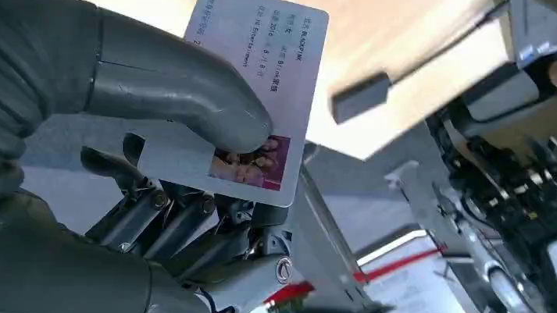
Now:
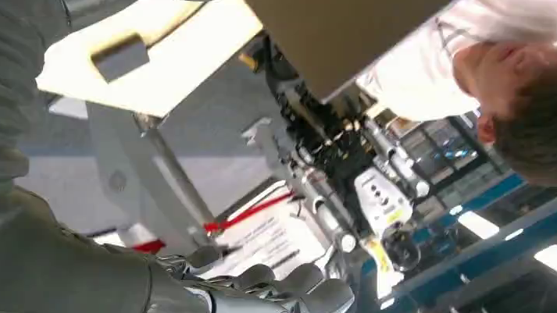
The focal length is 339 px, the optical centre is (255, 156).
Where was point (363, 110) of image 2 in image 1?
out of view
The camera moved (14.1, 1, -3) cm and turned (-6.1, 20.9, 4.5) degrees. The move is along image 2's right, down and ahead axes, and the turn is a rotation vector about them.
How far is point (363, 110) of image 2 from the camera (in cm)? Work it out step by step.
Match in image 1: out of view, so can't triangulate
Estimated depth: about 214.5 cm
